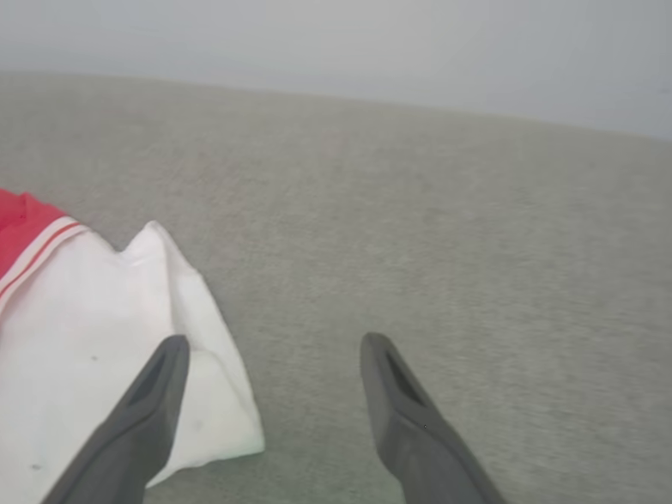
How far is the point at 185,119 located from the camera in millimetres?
309

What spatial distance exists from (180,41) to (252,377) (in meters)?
0.433

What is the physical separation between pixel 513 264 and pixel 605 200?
0.081 meters

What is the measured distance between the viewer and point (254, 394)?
0.181 meters

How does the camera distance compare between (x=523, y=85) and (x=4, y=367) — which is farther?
(x=523, y=85)

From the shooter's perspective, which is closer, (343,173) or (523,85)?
(343,173)

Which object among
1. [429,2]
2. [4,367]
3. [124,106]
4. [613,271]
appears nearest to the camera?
[4,367]

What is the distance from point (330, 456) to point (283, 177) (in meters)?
0.164

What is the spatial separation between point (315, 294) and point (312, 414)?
5.9 cm

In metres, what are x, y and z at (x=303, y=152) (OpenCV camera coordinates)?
(-0.022, -0.065, 0.285)

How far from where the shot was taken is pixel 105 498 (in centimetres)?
6.0

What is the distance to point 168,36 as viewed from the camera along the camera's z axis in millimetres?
468

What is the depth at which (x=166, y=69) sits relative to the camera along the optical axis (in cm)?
49.9

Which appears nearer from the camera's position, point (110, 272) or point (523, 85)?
point (110, 272)

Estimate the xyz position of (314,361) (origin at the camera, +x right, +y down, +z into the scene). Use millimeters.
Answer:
(-10, 49, 191)

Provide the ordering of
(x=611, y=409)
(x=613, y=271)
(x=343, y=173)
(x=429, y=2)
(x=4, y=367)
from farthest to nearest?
(x=429, y=2), (x=343, y=173), (x=613, y=271), (x=611, y=409), (x=4, y=367)

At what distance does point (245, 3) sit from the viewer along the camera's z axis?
1.423 feet

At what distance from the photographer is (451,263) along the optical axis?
230 mm

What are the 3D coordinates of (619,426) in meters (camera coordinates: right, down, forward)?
(0.113, 0.070, 0.185)

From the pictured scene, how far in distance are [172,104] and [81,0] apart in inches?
10.46

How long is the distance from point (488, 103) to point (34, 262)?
44.5cm

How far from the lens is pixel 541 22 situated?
413mm

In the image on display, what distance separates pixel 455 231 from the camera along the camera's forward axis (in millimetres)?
244
